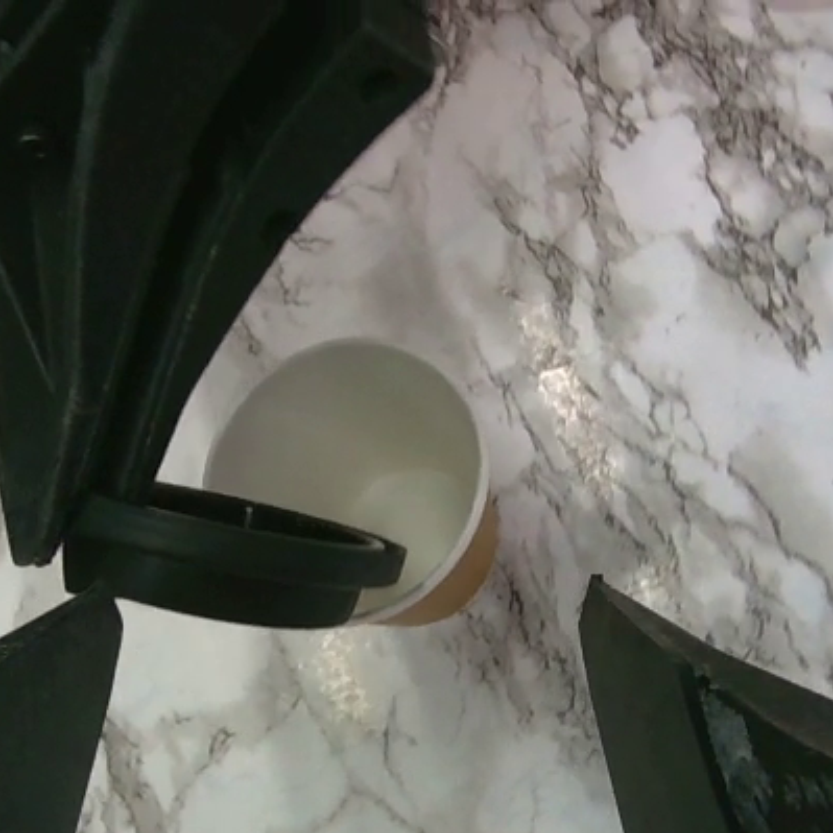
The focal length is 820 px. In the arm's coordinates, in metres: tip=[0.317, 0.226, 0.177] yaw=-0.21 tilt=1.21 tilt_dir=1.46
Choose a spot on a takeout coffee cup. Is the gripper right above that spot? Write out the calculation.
Takeout coffee cup: at (358, 437)
Spot straight below the gripper: (484, 698)
Gap right in the picture: about -0.034 m
Gap up in the picture: about 0.088 m
Picture right, in the arm's axes = (cos(yaw), sin(yaw)) = (cos(-0.21), sin(-0.21)) = (0.978, -0.208)
Picture up, in the arm's axes = (-sin(yaw), cos(yaw)) = (0.208, 0.978)
Move = gap right * picture right + gap up * picture up = -0.034 * (0.978, -0.208) + 0.088 * (0.208, 0.978) = (-0.015, 0.093) m
New position = tip + move = (0.317, 0.226) + (-0.015, 0.093) = (0.302, 0.319) m
Length of the move = sqrt((-0.015)^2 + 0.093^2) = 0.094 m
Lined up (within 0.02 m)? 0.094 >= 0.02, so no
